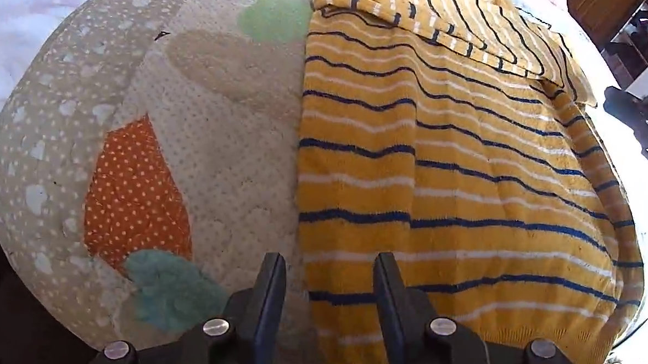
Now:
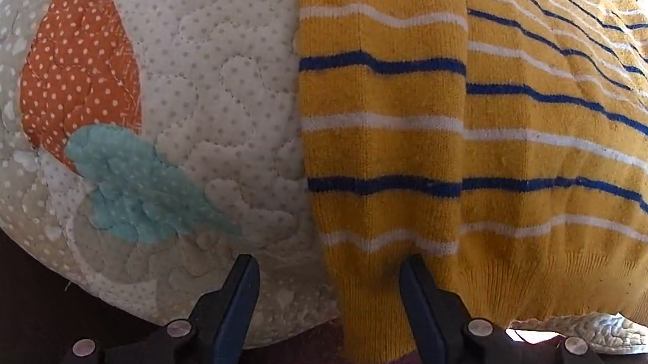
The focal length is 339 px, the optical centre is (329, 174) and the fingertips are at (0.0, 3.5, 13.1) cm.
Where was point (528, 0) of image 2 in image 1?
[470, 137]
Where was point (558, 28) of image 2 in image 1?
[494, 157]
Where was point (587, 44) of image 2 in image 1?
[519, 164]
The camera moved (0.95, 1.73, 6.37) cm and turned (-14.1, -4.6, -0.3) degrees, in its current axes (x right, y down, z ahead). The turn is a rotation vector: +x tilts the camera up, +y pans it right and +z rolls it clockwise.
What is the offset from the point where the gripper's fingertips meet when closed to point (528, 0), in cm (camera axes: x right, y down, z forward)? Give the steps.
Same point in image 1: (470, 137)
Lens distortion: too large to triangulate
Depth by eye ≈ 15.4 cm
Right of the camera ≈ 11.7 cm
Down from the camera ≈ -10.2 cm
Offset = (right, down, depth) − fingertips = (11.7, -10.2, 15.4) − (0.0, 3.5, 13.1) = (11.7, -13.7, 2.3) cm
Between the fingers? no
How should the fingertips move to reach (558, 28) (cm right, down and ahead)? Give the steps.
Same point in image 1: (494, 157)
Lens distortion: too large to triangulate
Depth by eye ≈ 15.3 cm
Right of the camera ≈ 13.5 cm
Down from the camera ≈ -8.6 cm
Offset = (right, down, depth) − fingertips = (13.5, -8.6, 15.3) − (0.0, 3.5, 13.1) = (13.5, -12.1, 2.2) cm
Between the fingers? no
